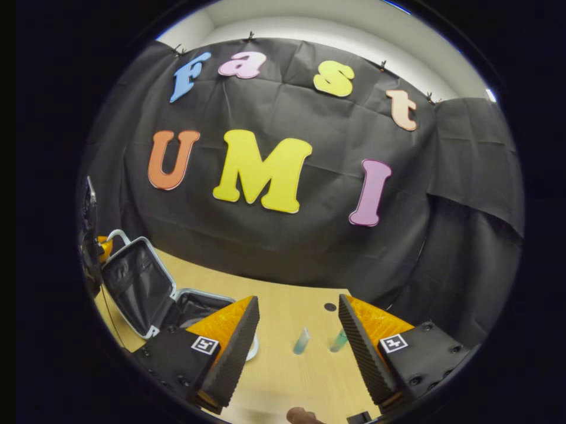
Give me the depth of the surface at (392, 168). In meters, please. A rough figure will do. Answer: 0.75 m
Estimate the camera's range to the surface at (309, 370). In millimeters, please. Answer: 363 mm
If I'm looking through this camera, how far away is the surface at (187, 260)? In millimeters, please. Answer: 856 mm
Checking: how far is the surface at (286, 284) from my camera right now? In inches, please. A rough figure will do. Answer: 34 in
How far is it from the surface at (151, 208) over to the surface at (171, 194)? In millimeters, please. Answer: 153 mm
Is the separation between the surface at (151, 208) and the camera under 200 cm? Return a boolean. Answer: true
